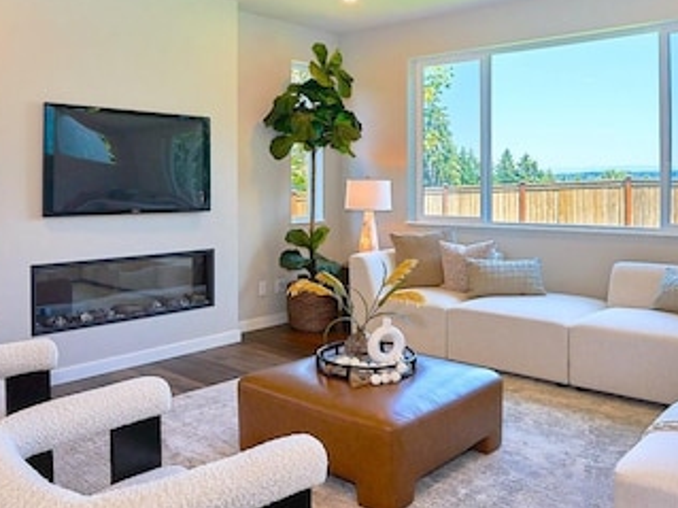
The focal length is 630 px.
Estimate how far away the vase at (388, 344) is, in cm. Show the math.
Endpoints: (385, 317), (385, 365)
True size ≈ 22.3 cm
Apparent size = 365 − 317 = 48 px
Depth = focal length × true size / apparent size = 630 × 22.3 / 48 = 292.7 cm
